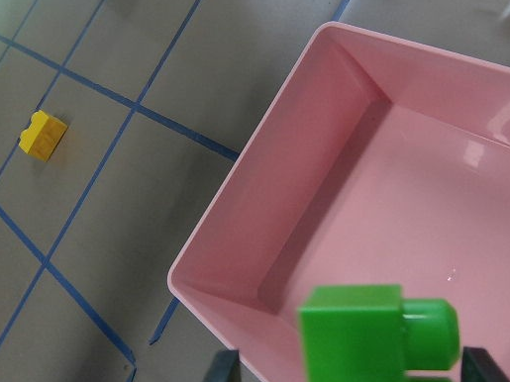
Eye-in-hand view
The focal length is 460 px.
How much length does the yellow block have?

65 mm

